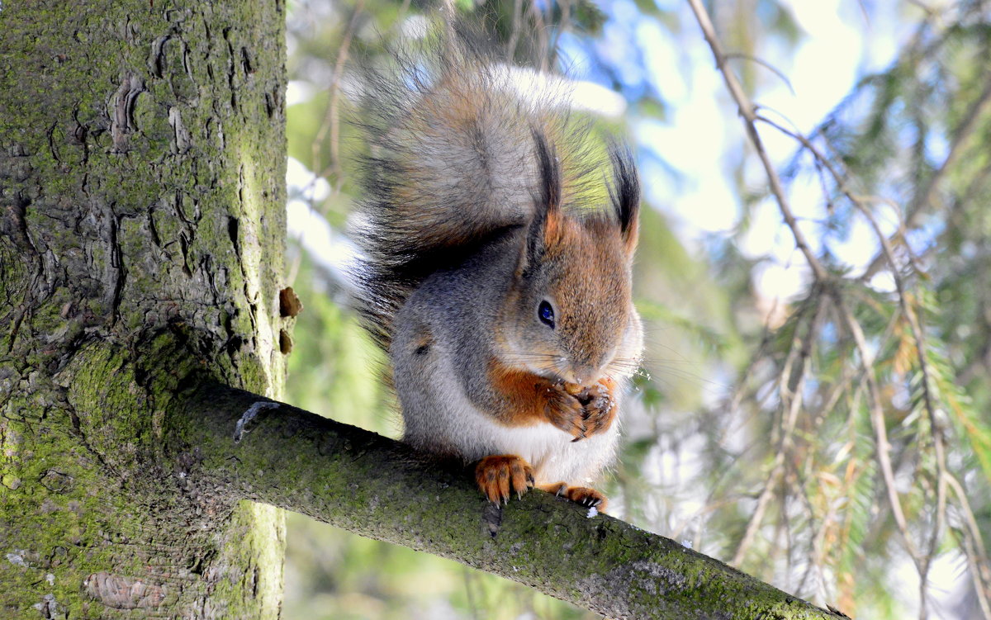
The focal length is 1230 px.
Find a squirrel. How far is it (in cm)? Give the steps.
Location: (497, 266)
Edge pixels: (442, 28), (553, 491)
Span in pixels = sqrt((553 - 442)**2 + (491 - 28)**2) = 476 px
Physical span ~ 20.5 cm
Depth = focal length * physical span / span in pixels = 1230 * 20.5 / 476 = 53.0 cm
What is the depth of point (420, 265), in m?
0.565
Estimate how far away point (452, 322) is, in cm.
52.2
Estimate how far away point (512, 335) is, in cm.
50.8
